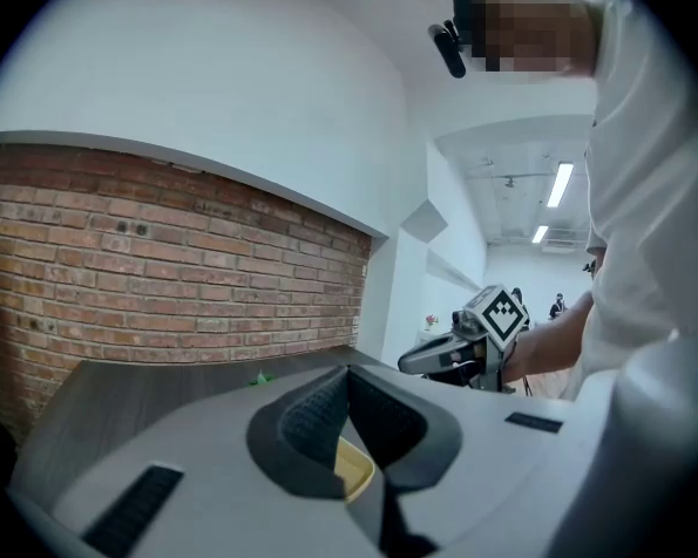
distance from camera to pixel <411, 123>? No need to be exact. About 104 cm
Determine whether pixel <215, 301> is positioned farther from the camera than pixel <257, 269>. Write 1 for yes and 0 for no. 0
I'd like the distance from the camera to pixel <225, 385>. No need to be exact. About 44 cm
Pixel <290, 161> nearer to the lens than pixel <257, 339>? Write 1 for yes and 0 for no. 1
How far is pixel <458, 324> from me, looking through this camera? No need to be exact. About 26 cm
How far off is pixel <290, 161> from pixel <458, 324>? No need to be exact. About 69 cm
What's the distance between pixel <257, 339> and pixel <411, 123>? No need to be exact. About 169 cm
